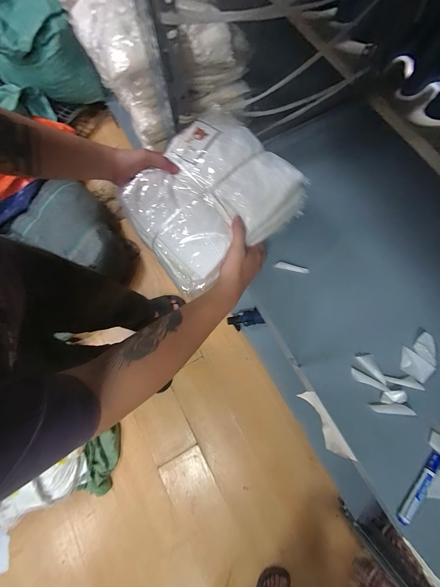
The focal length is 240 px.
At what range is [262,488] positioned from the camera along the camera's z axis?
105.0 cm

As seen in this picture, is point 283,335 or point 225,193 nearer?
point 225,193

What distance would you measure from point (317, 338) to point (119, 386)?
0.43m

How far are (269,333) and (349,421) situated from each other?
0.54 meters

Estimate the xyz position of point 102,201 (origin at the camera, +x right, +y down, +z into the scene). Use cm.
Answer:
(-68.5, -53.9, 142.5)

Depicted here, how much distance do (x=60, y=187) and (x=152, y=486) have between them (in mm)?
1497

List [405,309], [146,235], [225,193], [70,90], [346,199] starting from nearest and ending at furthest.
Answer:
[225,193] < [146,235] < [405,309] < [346,199] < [70,90]

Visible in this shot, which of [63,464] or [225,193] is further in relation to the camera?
[63,464]

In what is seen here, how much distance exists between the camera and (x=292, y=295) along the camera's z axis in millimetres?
590

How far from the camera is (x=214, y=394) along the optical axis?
3.874 feet

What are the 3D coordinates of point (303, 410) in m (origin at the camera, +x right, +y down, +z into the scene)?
(0.352, 0.493, 1.025)

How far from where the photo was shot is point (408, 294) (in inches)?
21.49

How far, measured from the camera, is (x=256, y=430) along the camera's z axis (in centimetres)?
112.4

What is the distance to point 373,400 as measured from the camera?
0.52 m

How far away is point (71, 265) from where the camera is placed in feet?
2.21

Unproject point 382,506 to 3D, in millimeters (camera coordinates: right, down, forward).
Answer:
(317, 413, 474)

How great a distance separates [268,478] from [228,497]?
19.0 cm

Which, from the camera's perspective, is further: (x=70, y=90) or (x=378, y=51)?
(x=70, y=90)

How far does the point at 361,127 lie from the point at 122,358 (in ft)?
2.83

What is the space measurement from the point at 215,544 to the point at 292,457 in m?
0.46

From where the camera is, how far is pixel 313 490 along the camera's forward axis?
1049mm

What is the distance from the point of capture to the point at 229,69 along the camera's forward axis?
0.54 metres

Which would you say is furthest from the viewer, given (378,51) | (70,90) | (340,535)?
(70,90)
